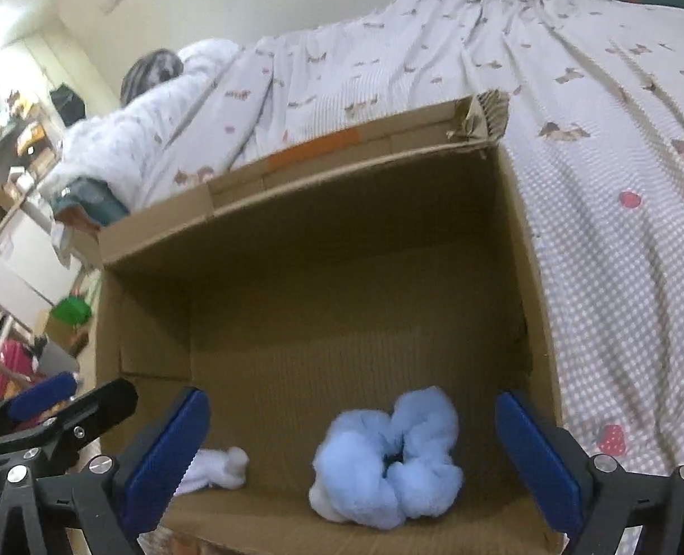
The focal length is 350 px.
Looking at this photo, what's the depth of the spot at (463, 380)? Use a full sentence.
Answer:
Measured from the camera, the spot at (463, 380) is 20.4cm away.
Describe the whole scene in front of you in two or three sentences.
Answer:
An open brown box sits in front of a bed or similar surface covered in pale patterned fabric, with a fluffy light blue ring-shaped item and a small white cloth item inside it. Dark gripper fingers with blue pads reach in from the lower edges of the view. On the left, the background shows a cluttered part of the room with various blurry objects.
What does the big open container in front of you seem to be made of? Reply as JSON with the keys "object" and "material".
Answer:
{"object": "open container", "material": "cardboard"}
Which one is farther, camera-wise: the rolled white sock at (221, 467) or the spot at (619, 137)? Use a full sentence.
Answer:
Between the rolled white sock at (221, 467) and the spot at (619, 137), the one lying at greater depth is the spot at (619, 137).
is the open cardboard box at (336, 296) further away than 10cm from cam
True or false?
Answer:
True
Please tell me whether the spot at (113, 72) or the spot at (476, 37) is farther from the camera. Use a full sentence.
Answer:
Of the spot at (113, 72) and the spot at (476, 37), the one sitting further away is the spot at (113, 72).
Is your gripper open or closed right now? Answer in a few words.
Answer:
It is open.
